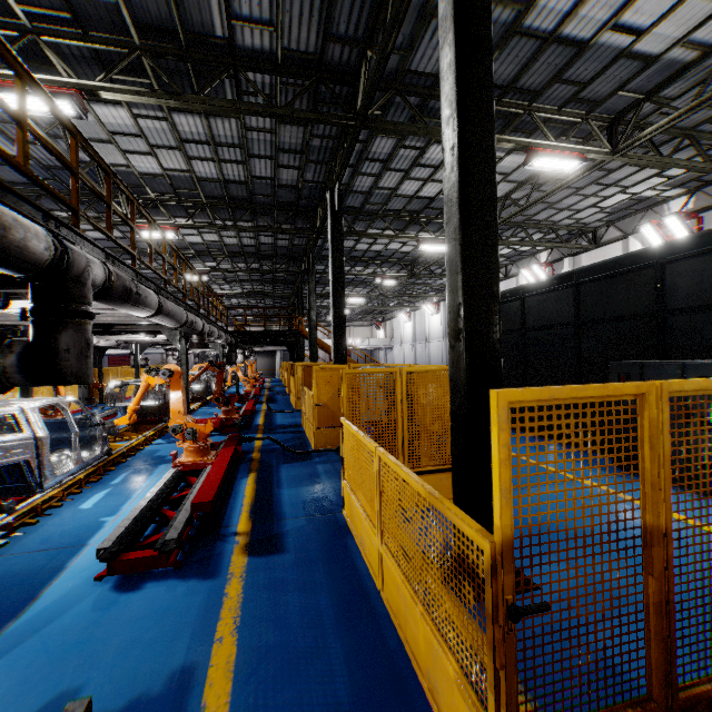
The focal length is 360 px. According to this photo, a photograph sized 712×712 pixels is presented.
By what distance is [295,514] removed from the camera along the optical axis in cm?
558

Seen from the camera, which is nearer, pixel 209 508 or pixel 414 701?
pixel 414 701

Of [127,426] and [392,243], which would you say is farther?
[392,243]

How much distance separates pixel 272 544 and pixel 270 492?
1.92m

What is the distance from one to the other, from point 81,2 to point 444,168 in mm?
7984

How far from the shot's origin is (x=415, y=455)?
612 centimetres

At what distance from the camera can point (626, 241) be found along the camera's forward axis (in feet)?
58.2

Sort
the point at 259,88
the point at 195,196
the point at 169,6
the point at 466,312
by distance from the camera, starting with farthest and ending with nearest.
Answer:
the point at 195,196 → the point at 259,88 → the point at 169,6 → the point at 466,312

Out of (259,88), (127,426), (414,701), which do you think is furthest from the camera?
(127,426)

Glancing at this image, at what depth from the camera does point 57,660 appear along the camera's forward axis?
294cm

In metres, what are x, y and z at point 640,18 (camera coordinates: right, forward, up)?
(5.79, 7.26, 6.88)

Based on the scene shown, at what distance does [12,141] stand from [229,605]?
14.4m

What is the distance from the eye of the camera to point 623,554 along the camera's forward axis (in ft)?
13.9

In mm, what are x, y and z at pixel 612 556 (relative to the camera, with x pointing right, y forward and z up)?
(3025, 4199, -2369)

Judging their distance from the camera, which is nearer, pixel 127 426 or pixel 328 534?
pixel 328 534

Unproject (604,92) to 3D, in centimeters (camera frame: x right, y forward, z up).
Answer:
(651, 932, 689)

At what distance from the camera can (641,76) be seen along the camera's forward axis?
8.79 m

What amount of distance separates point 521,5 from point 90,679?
11433mm

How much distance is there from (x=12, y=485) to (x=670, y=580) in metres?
7.80

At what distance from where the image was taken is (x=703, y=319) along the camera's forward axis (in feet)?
21.1

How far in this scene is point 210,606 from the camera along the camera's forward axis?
3.53m

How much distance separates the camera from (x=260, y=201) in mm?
15172

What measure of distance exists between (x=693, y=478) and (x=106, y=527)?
9.54 metres
